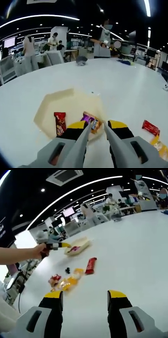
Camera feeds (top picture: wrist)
[request] Distance of the cream hexagonal tray at pixel <52, 103> from the lens? No need to be exact.
[reply] 24 cm
[request] Does the gap between the lens and the red-wrapped bar at pixel <60, 123> exceed 9 cm?
[reply] yes
[request] Now determine: the surface at <93, 39> or the red bar at pixel <150, 127>, which is farther from the camera?
[reply] the surface at <93, 39>
[request] From the camera's point of view, is the surface at <109, 89> more than 20 cm away?
[reply] yes
[request] Give the depth of the surface at <47, 36> relative to the camera. No need to be exact.
[reply] 440 cm
[request] the surface at <113, 82> or the surface at <39, 41> nearer to camera
[reply] the surface at <113, 82>
